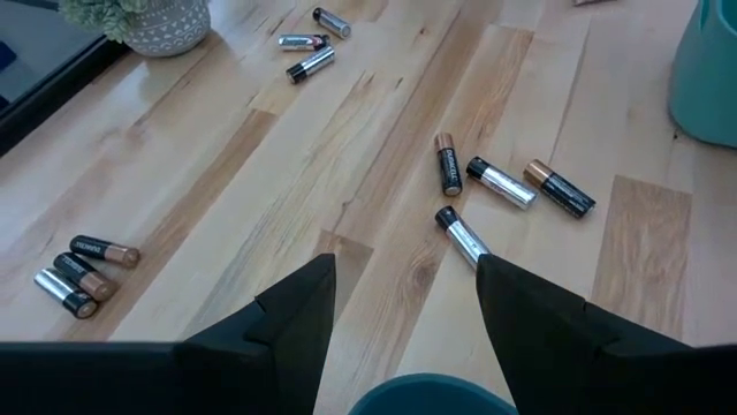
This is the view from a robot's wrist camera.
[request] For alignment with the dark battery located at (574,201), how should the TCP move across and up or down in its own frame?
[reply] right: 12 centimetres; down: 2 centimetres
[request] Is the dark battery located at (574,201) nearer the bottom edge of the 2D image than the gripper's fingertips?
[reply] no
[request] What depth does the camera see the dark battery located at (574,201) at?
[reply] 24 centimetres
